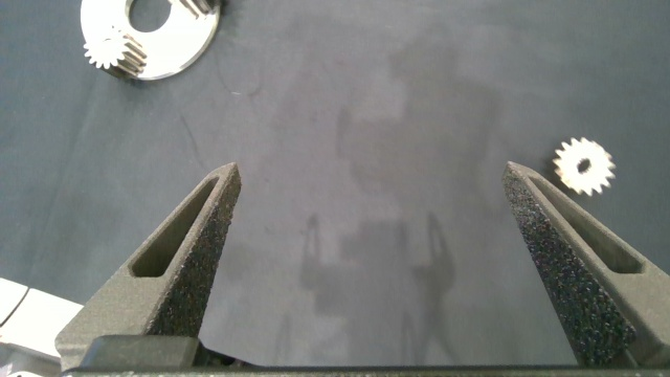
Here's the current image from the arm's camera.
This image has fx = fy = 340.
What distance separates the point at column 644, row 139 from the camera? [m] Answer: Looks like 0.283 metres.
What distance separates the point at column 607, row 110 from the camera? [m] Answer: Looks like 0.288 metres.
What distance separates the point at column 69, row 350 from the camera? [m] Answer: Looks like 0.062 metres.
What distance separates the point at column 459, row 334 from the camera? [m] Answer: Looks like 0.283 metres.
What distance separates the point at column 544, row 52 from the camera? [m] Answer: Looks like 0.296 metres.
